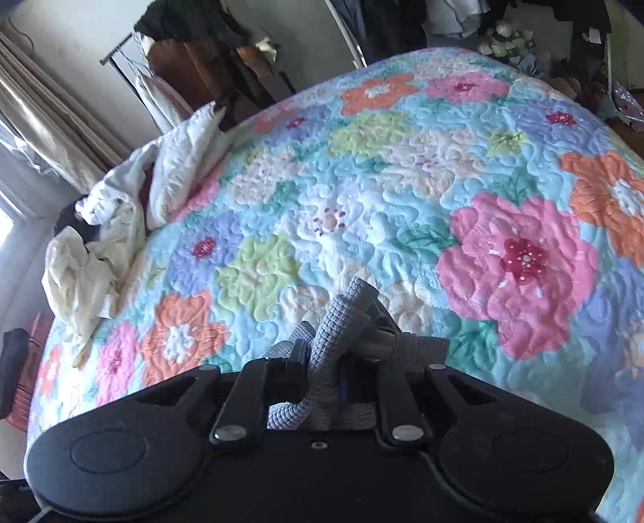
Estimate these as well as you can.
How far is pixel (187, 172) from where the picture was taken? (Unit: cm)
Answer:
~54.9 cm
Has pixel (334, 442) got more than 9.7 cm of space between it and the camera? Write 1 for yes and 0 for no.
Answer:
0
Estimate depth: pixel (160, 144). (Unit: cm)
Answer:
~67.2 cm
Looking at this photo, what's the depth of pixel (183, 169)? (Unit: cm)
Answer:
~54.7 cm
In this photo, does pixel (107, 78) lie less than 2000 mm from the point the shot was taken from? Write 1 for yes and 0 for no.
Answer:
1
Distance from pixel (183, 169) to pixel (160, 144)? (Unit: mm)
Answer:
~236 mm
